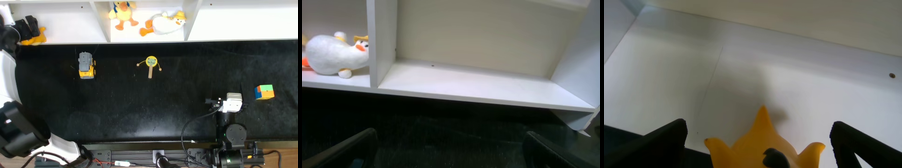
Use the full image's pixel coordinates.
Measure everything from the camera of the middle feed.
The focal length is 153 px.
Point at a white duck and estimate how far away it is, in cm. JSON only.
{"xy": [337, 53], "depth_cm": 29.2}
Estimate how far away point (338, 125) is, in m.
0.32
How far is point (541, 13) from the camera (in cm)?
44.9
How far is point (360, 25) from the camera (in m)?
0.41
